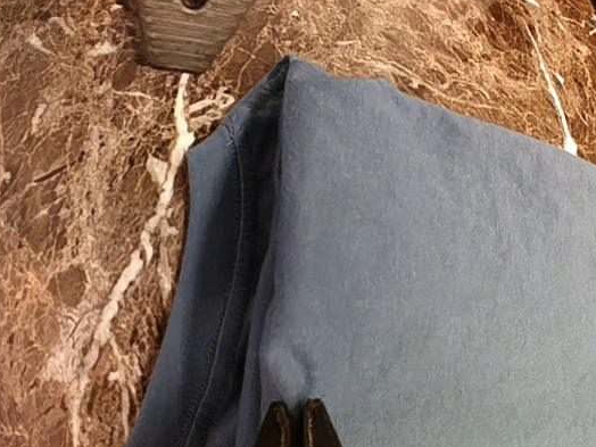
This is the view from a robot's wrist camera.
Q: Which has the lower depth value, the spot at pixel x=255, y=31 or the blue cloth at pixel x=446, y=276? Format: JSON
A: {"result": "blue cloth at pixel x=446, y=276"}
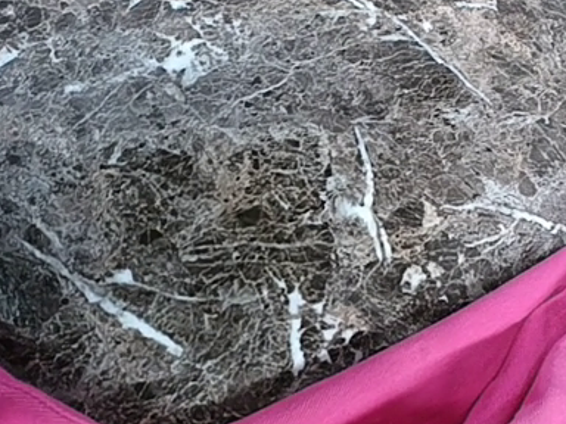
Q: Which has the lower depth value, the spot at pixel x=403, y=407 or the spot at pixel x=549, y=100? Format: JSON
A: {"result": "spot at pixel x=403, y=407"}
